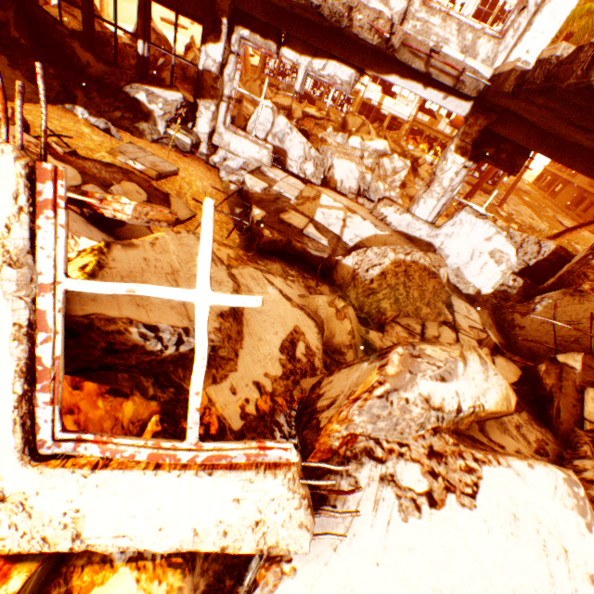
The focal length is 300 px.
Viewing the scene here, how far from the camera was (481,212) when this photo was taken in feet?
19.5

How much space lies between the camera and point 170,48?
38.6 feet

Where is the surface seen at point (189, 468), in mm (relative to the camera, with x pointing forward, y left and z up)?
(1370, 495, -790)

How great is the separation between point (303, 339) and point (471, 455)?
1734 mm

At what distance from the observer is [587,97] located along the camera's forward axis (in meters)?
1.86

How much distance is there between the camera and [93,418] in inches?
73.3

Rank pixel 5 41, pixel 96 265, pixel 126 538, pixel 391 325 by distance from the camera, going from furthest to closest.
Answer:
pixel 5 41 > pixel 391 325 > pixel 96 265 > pixel 126 538

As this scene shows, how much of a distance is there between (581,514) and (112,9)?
150ft

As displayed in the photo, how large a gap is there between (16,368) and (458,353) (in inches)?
97.6

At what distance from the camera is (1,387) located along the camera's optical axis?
1218 mm

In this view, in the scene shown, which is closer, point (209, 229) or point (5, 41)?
point (209, 229)

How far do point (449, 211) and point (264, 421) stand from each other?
57.3 ft

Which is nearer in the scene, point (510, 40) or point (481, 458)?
point (481, 458)

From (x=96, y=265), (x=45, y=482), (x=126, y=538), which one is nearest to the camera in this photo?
(x=45, y=482)

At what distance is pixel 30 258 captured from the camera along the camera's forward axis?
47.8 inches

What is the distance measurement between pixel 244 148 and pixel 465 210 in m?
4.79

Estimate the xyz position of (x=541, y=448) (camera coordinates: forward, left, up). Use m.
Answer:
(2.75, -2.27, -1.41)

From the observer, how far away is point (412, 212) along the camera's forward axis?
6086 mm

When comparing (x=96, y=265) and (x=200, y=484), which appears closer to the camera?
(x=200, y=484)

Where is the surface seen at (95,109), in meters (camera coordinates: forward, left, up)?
(5.45, 3.70, 3.45)

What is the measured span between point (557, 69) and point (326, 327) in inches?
116

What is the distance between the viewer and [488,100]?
4.60m

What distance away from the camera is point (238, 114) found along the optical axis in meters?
7.51
